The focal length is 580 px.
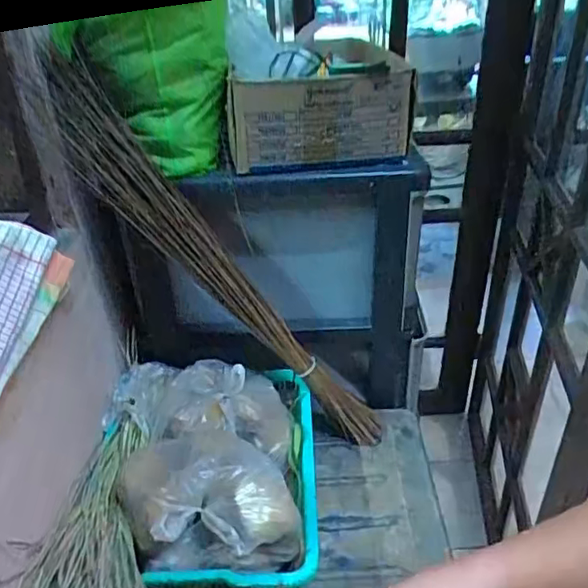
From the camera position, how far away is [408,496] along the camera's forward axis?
0.884 m

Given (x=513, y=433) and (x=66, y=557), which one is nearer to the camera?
(x=66, y=557)

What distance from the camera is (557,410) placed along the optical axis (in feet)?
4.166

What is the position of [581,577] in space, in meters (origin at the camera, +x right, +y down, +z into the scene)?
(0.180, 0.177, 0.362)

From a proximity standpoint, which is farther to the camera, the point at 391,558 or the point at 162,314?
the point at 162,314

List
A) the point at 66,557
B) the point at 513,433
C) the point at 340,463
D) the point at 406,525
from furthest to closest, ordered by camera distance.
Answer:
the point at 513,433 > the point at 340,463 > the point at 406,525 > the point at 66,557

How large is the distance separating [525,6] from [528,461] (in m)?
1.044

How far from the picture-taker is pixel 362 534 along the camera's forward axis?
83.3cm

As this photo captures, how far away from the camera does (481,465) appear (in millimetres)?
1760

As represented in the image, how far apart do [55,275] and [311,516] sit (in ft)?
1.450

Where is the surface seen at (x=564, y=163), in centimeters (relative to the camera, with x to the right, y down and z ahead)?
(54.2, -26.1, 116.4)

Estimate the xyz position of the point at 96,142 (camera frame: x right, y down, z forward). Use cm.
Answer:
(-25.5, -19.5, 74.9)

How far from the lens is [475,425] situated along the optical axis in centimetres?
184.5

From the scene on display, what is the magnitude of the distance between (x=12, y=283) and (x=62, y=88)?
26.5 centimetres

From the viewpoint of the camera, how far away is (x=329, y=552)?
80.5cm

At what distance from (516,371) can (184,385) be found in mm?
921

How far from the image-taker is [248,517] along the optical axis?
2.218 ft

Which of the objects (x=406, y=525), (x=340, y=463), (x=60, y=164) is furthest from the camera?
(x=340, y=463)

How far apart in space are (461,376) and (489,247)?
44.4 centimetres

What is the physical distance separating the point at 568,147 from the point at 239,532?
3.104 feet

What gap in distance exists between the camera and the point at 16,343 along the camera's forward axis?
0.587 metres

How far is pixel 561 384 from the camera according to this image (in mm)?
1239

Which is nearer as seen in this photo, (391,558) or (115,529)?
(115,529)
